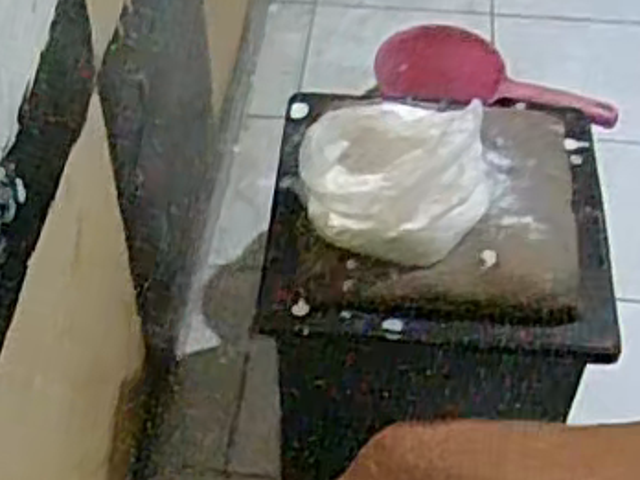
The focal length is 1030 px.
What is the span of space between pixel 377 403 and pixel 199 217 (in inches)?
24.34

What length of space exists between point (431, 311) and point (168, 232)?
63.9 cm

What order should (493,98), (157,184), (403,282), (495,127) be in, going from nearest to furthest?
(403,282) < (495,127) < (493,98) < (157,184)

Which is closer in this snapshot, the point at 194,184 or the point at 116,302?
the point at 116,302

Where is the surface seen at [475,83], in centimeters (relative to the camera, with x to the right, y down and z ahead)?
(16.3, -16.4, 107.5)

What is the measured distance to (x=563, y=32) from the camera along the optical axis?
1.768m

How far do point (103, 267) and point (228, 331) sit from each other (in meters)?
0.316

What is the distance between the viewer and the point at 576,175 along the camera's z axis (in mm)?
931

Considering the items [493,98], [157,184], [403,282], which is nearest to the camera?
[403,282]

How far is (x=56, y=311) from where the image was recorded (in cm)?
95.5

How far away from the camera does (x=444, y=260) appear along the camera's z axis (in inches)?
32.35

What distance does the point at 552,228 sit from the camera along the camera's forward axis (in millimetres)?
868

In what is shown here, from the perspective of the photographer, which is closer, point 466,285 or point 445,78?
point 466,285

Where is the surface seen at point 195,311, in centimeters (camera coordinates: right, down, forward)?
(-15.0, 8.7, 123.8)

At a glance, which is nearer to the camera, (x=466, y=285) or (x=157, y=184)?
(x=466, y=285)

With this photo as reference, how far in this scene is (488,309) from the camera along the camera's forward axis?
82.5 cm

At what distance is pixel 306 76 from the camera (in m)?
1.545

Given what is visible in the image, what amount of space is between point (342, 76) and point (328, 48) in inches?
1.86

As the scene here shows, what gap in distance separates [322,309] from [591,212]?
0.850 feet

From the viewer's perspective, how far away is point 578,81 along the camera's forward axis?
184.6cm

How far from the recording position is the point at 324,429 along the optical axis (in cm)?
85.7

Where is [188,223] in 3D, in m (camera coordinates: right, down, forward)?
(-0.180, -0.023, 1.397)

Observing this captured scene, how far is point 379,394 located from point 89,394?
0.990ft
